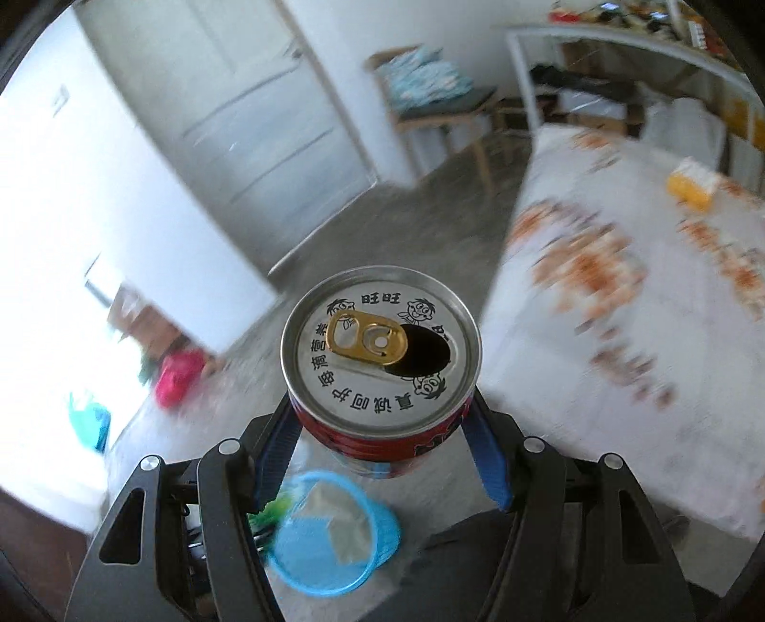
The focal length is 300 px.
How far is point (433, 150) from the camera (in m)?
1.331
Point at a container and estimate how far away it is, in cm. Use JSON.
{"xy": [381, 346], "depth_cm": 8.5}
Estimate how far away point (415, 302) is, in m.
0.096
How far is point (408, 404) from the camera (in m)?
0.077
